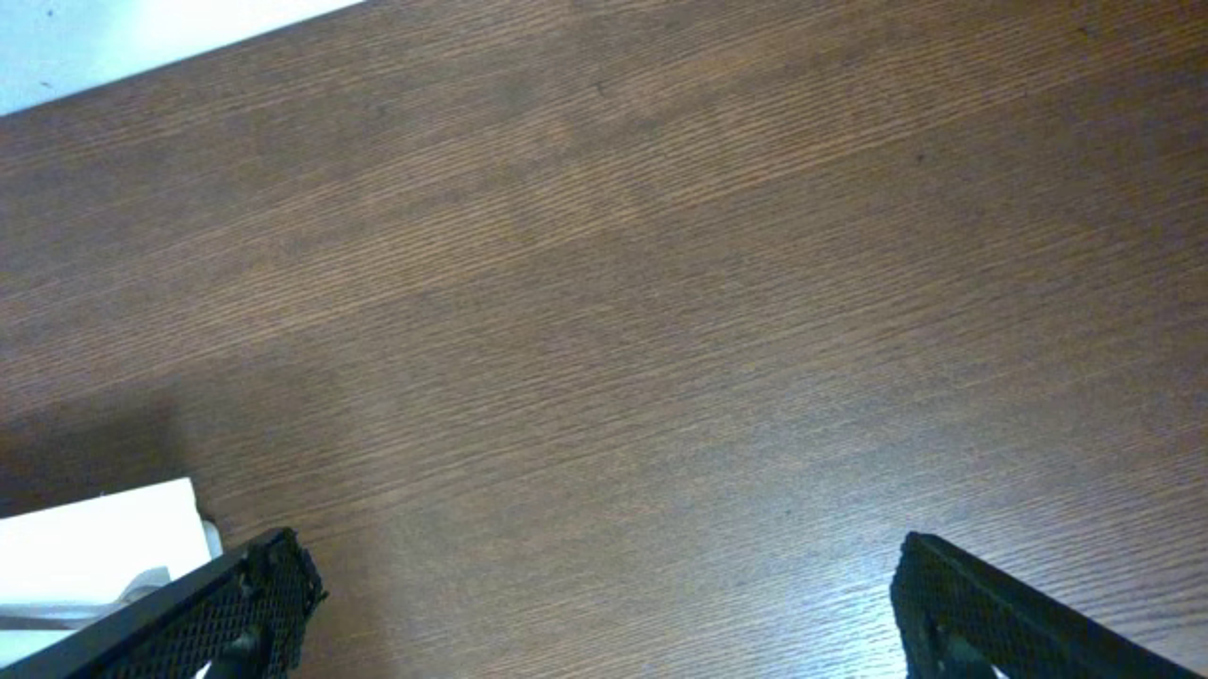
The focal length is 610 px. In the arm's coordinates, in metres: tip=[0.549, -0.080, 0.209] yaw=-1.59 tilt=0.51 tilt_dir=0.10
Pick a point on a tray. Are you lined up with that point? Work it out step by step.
Tray: at (95, 547)
Spot straight below the gripper: (628, 442)
Gap right in the picture ≈ -0.230 m
Gap up in the picture ≈ -0.044 m
Picture right, in the arm's axes = (cos(yaw), sin(yaw)) = (cos(-1.59), sin(-1.59)) = (-0.019, -1.000)
Picture up, in the arm's axes = (-sin(yaw), cos(yaw)) = (1.000, -0.019)
Move = gap right * picture right + gap up * picture up = -0.230 * (-0.019, -1.000) + (-0.044) * (1.000, -0.019) = (-0.040, 0.231) m
Goal = tip + move = (0.549, -0.080) + (-0.040, 0.231) = (0.509, 0.151) m
Length of the move = sqrt((-0.040)^2 + 0.231^2) = 0.234 m
Lined up (within 0.02 m)? 0.234 >= 0.02, so no
